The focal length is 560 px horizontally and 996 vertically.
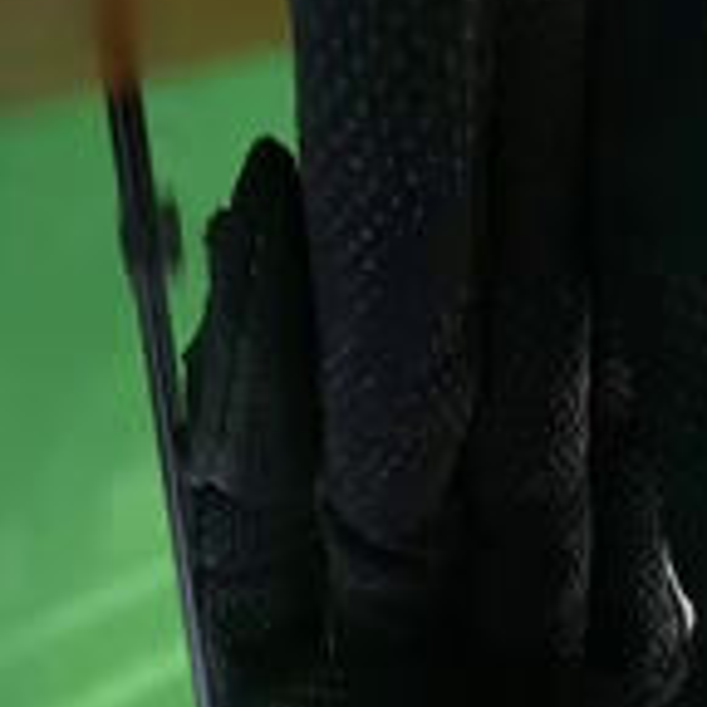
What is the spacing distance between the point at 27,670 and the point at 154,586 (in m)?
0.239

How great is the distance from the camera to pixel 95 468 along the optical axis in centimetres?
118.1

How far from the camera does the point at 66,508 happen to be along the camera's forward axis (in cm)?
117.5

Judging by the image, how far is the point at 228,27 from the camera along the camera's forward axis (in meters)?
0.341

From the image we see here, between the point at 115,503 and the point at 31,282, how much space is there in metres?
0.283

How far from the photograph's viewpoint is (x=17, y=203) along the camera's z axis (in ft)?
3.740

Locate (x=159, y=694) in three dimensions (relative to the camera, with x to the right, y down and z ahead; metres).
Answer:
(-0.400, 0.403, 1.230)

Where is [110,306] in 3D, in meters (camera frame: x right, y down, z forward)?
(-0.473, -0.052, 1.172)

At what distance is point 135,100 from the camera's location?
1.260 ft

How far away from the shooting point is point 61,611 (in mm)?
1183

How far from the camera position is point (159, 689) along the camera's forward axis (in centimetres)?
122.9

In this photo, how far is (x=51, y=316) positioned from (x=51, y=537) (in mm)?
243

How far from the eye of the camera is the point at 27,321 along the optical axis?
1148 millimetres

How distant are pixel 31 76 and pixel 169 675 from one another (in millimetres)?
1036

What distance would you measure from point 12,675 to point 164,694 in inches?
10.74

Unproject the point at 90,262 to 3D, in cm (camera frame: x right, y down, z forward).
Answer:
(-50.5, -10.0, 116.2)

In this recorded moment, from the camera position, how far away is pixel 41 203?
114.5cm
